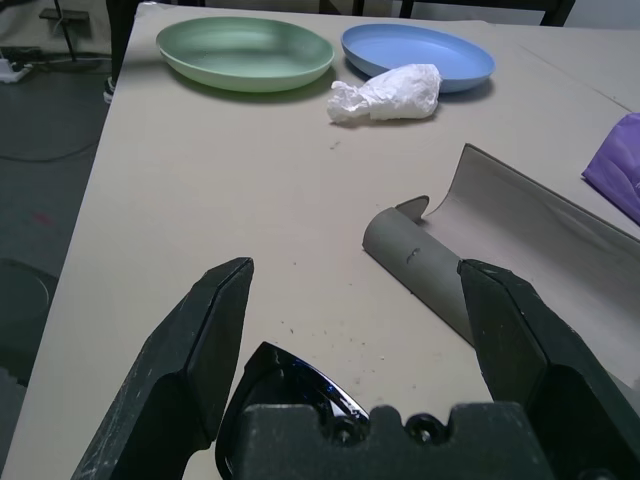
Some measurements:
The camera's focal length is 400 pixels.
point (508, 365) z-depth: 92 mm
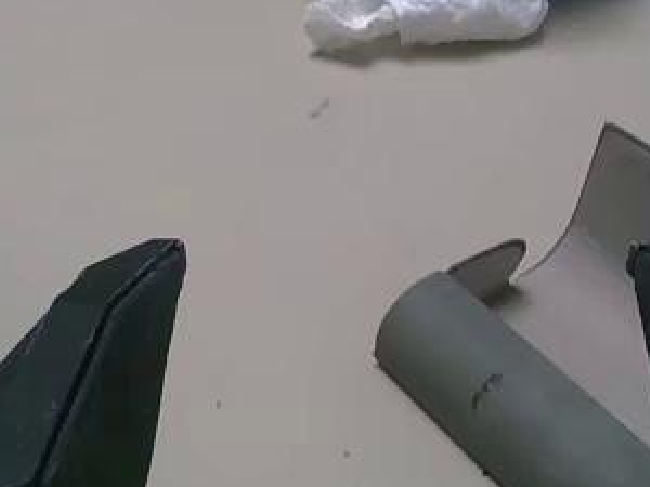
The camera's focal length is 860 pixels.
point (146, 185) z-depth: 275 mm
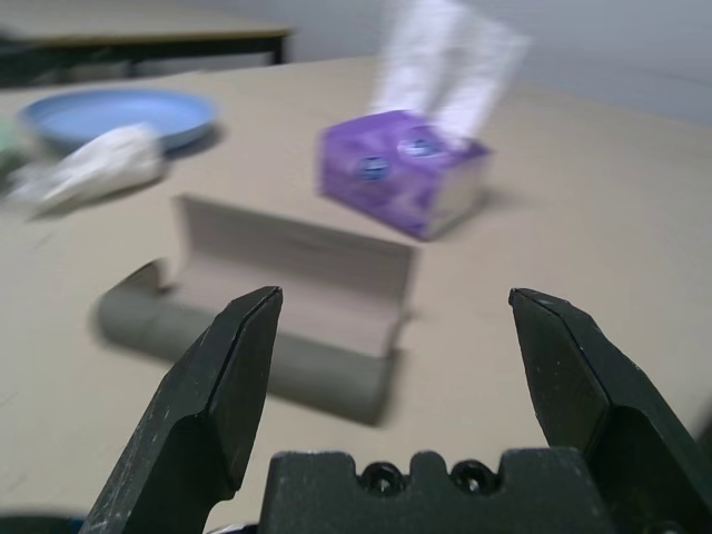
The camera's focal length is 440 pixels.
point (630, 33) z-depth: 1059 mm
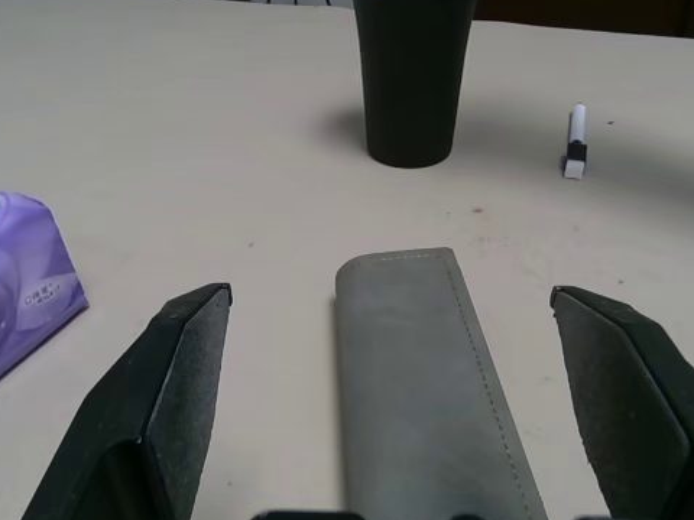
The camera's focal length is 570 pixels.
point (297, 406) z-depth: 227 mm
